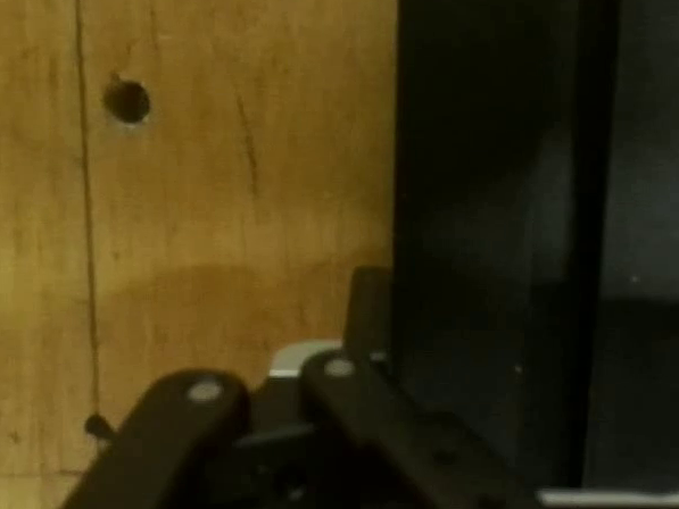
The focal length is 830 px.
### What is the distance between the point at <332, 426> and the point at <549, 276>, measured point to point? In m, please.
The distance is about 0.061 metres.

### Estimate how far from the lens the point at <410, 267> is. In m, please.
About 0.145 metres from the camera.

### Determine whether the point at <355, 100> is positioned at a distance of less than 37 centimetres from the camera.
Yes

